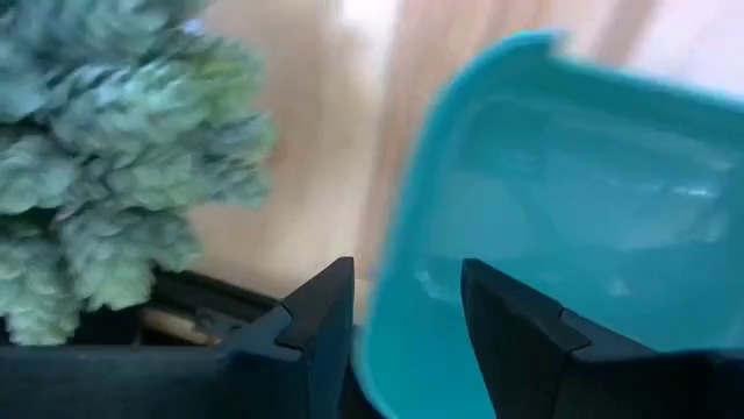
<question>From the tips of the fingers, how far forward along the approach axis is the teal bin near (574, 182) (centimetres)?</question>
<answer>8.1 cm</answer>
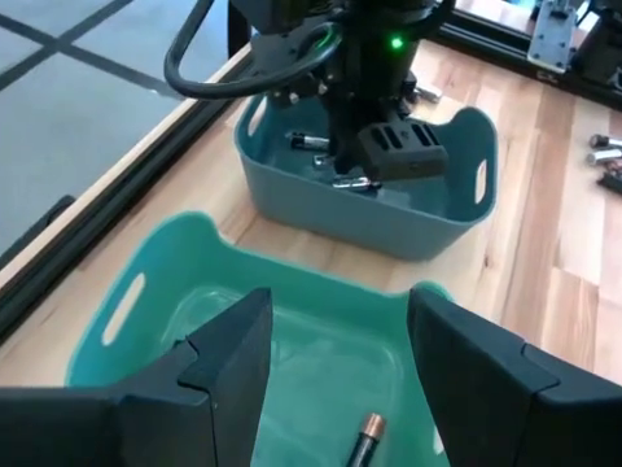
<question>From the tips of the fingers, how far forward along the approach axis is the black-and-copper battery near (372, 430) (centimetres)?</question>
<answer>12.3 cm</answer>
